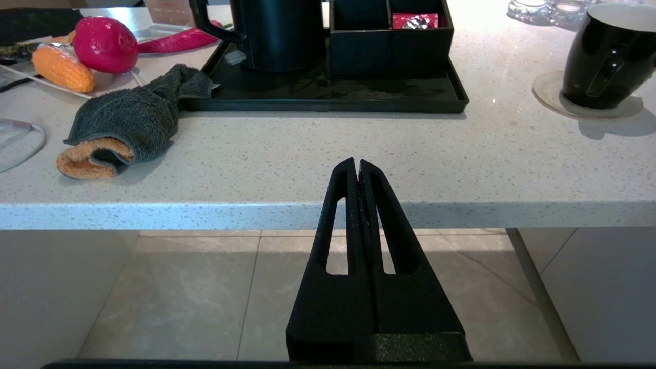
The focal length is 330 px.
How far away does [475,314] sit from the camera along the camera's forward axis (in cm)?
118.8

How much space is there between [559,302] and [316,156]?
117.4 centimetres

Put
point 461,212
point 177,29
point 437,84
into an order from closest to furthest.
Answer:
point 461,212 < point 437,84 < point 177,29

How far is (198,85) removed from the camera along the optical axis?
424 millimetres

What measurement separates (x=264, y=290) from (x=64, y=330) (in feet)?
2.21

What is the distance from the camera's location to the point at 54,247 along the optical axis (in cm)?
107.6

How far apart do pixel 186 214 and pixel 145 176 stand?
6.9 centimetres

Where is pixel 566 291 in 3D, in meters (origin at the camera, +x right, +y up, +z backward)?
(0.772, -0.340, -1.089)

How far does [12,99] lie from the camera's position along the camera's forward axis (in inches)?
18.59

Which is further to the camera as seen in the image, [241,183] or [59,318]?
[59,318]

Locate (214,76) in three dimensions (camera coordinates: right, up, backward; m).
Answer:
(-0.171, 0.166, -0.491)

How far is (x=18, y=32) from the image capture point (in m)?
0.69

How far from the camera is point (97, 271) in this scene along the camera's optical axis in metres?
1.25

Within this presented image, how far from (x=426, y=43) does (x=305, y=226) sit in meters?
0.30

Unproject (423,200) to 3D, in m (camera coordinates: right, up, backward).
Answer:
(0.088, -0.011, -0.317)

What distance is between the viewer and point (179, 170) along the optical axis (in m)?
0.36

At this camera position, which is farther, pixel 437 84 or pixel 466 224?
pixel 437 84

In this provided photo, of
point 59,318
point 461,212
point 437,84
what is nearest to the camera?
point 461,212

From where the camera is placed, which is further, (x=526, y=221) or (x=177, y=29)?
(x=177, y=29)

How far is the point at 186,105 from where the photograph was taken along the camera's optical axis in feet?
1.40

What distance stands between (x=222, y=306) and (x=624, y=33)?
131.4 cm

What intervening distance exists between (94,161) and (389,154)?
30.7 cm

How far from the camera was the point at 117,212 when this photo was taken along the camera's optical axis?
332 mm
